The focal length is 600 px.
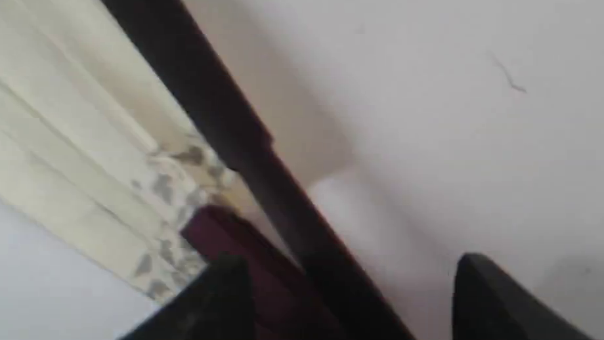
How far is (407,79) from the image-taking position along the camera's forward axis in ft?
0.505

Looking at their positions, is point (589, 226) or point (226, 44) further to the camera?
point (226, 44)

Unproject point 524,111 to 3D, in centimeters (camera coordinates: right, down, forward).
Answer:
(5.3, -1.4, 13.9)

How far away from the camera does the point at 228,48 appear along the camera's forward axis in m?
0.181

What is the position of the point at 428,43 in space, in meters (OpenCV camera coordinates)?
(0.033, -0.033, 0.152)

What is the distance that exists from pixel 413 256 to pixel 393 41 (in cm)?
5.6

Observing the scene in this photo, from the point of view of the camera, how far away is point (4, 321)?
0.217 m

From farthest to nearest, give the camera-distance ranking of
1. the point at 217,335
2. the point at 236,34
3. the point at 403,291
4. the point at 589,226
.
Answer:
the point at 236,34, the point at 403,291, the point at 589,226, the point at 217,335

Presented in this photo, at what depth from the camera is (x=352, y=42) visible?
0.528 ft

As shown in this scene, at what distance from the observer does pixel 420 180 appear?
0.494ft

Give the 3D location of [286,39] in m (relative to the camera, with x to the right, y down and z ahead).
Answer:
(-0.004, -0.037, 0.171)

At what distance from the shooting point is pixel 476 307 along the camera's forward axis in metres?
0.099

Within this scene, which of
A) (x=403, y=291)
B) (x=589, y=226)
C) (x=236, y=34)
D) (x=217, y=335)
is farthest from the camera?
(x=236, y=34)

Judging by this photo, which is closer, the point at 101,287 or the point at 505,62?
the point at 505,62

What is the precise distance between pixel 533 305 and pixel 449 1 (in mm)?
88

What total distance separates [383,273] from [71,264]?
0.108 metres

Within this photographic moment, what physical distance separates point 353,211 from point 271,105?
0.040 meters

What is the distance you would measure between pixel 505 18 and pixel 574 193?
46mm

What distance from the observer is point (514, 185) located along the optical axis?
0.455ft

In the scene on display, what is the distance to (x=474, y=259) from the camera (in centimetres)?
11.1

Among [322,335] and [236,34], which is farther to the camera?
[236,34]

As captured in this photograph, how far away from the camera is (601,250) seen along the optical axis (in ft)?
0.422

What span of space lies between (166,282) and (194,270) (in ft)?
0.045
